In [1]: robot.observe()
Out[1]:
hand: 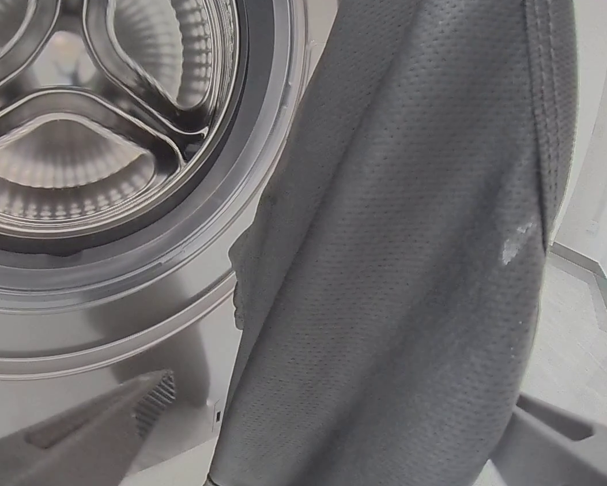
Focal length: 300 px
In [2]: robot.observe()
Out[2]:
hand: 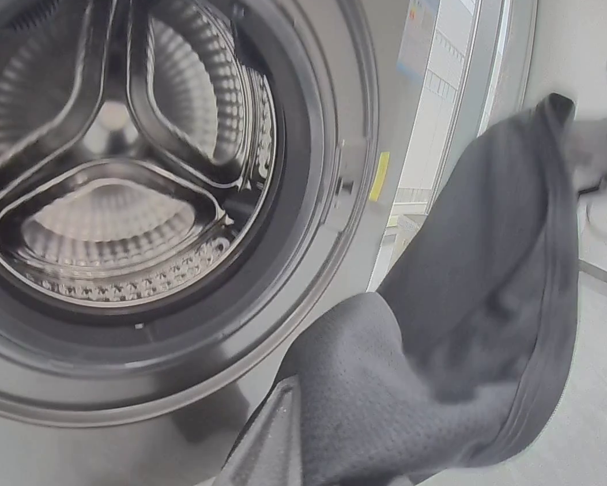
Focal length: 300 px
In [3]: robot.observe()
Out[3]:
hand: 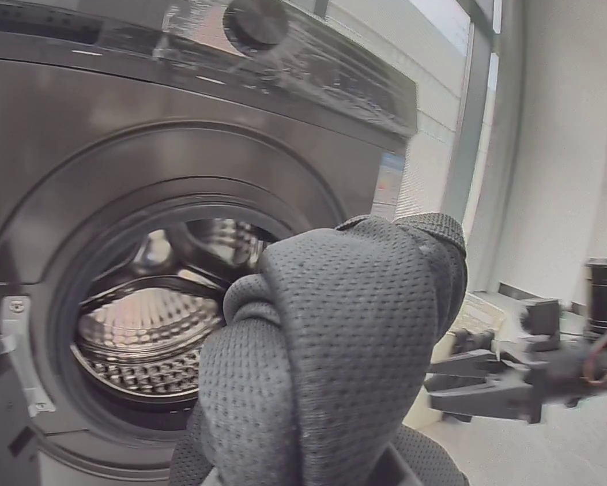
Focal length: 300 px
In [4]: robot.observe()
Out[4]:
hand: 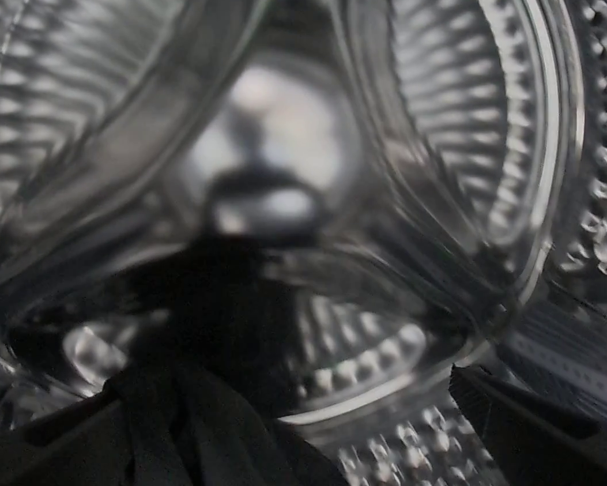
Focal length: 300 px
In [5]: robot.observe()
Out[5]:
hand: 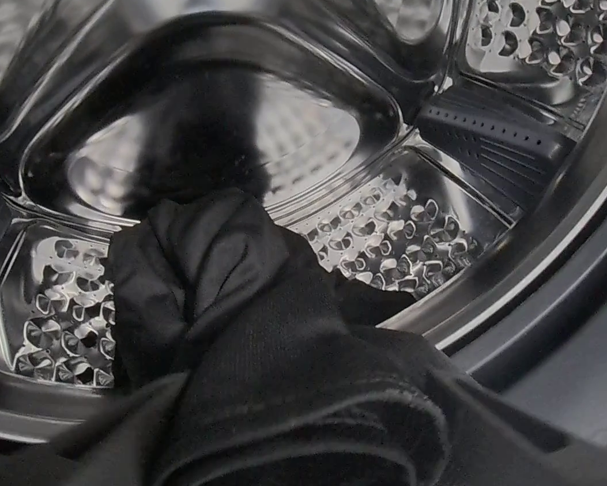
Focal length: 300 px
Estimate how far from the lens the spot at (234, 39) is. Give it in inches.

7.4

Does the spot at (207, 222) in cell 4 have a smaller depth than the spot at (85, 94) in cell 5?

Yes.

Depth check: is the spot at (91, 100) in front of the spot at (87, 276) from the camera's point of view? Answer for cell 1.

No.

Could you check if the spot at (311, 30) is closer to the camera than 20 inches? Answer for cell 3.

Yes.

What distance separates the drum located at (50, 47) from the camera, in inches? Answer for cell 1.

10.4

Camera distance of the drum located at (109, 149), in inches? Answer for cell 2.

15.2

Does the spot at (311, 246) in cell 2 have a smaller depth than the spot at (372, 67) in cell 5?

No.

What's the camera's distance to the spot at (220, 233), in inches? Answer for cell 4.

6.0

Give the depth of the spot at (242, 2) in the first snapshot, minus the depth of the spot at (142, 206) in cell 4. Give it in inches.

2.4

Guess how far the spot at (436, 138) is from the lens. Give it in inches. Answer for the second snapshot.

66.5

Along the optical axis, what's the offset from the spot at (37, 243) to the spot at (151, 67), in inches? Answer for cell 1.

7.4

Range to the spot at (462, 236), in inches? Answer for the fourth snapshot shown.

8.1

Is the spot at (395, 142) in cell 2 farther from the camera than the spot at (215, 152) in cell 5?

Yes.

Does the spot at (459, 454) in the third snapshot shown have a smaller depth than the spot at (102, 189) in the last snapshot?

No.

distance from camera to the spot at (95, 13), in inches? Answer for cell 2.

11.5

